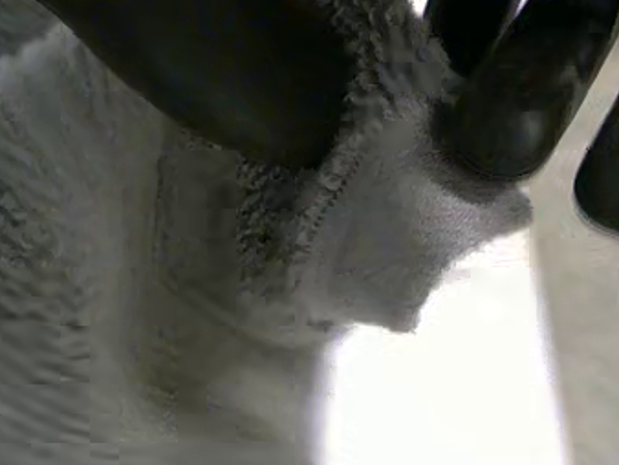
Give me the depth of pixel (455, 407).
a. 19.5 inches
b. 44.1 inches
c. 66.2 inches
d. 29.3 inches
a.
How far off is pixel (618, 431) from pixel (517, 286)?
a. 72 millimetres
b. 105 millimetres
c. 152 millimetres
c.
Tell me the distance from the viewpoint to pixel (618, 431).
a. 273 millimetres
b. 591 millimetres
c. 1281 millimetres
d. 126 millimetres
b.
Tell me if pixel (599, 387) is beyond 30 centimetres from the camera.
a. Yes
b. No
a.
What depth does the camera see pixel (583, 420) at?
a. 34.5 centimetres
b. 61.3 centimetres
b.
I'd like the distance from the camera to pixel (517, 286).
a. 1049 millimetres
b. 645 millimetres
b.
